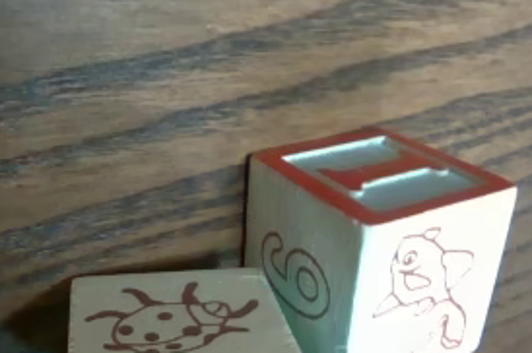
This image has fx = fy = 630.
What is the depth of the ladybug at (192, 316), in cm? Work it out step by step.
True size ≈ 1.9 cm
Endpoints: (115, 324), (251, 311)
Size in the image = √((251 - 115)² + (324 - 311)²) = 137 px
Depth = focal length · true size / size in the image = 630 · 1.9 / 137 = 8.7 cm
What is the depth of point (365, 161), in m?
0.104
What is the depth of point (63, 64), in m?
0.086
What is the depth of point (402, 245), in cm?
8.7
